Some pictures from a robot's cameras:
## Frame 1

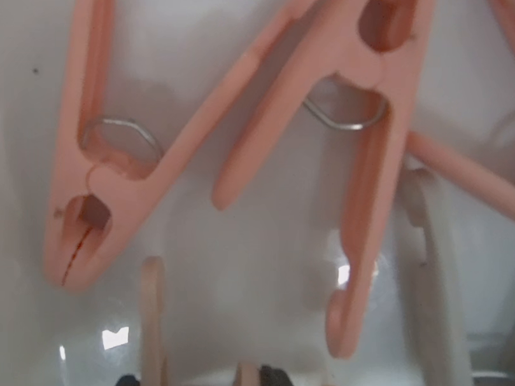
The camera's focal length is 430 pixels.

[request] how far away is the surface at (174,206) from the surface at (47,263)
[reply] approximately 28 millimeters
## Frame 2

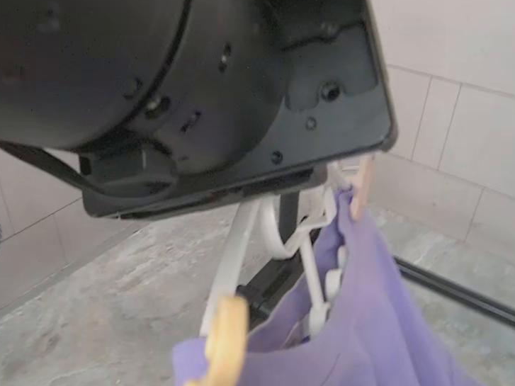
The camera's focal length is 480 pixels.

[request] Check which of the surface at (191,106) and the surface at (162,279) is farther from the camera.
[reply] the surface at (162,279)
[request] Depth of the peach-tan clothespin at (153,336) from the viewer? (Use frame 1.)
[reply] approximately 91 millimeters
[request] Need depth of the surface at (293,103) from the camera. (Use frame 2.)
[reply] approximately 138 millimeters
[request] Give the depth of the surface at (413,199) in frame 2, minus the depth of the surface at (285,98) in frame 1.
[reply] 672 millimeters
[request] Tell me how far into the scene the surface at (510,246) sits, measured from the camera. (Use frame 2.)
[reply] approximately 687 millimeters
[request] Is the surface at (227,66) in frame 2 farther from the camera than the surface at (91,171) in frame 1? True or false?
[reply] true
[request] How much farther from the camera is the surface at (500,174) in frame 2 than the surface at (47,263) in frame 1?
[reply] 573 millimeters
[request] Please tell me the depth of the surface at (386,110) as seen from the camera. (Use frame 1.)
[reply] approximately 81 millimeters
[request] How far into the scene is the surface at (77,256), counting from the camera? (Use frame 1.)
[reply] approximately 85 millimeters
